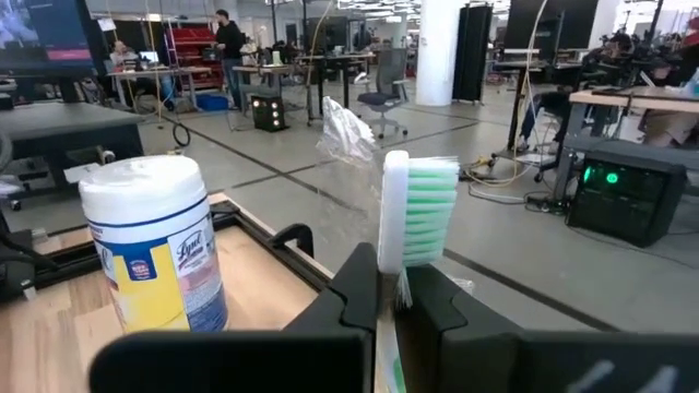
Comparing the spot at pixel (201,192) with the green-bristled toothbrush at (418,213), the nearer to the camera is the green-bristled toothbrush at (418,213).
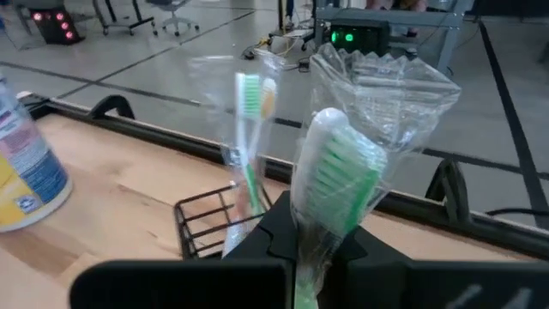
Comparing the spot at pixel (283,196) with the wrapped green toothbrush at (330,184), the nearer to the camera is the wrapped green toothbrush at (330,184).
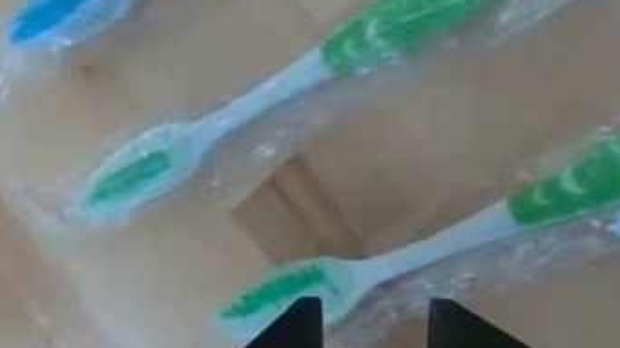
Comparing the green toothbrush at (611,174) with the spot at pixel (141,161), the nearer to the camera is the green toothbrush at (611,174).
